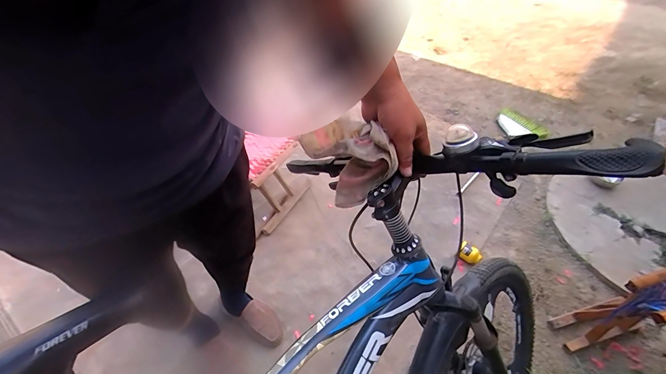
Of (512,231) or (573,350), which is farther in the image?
(512,231)

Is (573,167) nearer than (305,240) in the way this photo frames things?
Yes

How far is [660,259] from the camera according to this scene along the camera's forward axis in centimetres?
116.1

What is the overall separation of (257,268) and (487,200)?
3.073 feet

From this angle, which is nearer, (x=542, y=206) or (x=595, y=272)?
(x=595, y=272)

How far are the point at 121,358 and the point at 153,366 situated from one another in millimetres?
91

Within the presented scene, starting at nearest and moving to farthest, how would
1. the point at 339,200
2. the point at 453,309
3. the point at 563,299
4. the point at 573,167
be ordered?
1. the point at 573,167
2. the point at 339,200
3. the point at 453,309
4. the point at 563,299

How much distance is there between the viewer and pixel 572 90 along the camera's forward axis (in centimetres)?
199.2

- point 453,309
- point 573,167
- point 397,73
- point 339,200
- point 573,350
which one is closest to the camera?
point 573,167

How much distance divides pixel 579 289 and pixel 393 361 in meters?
0.72

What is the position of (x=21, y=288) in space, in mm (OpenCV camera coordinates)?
(-1032, 336, 1089)

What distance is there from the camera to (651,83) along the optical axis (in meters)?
1.84

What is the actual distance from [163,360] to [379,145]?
37.94 inches

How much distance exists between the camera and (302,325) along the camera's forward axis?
1.03 m

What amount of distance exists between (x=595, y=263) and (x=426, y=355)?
0.97 meters

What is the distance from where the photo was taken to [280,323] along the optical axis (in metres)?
1.02

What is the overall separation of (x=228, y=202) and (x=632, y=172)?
0.56 m

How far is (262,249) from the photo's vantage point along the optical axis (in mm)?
1226

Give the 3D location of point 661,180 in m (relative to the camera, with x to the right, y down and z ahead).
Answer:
(1.394, -0.030, 1.393)

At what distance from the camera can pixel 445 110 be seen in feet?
6.13

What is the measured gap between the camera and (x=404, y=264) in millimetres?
510

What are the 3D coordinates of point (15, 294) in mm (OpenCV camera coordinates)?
(-1038, 353, 1073)

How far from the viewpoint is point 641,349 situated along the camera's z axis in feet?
3.32
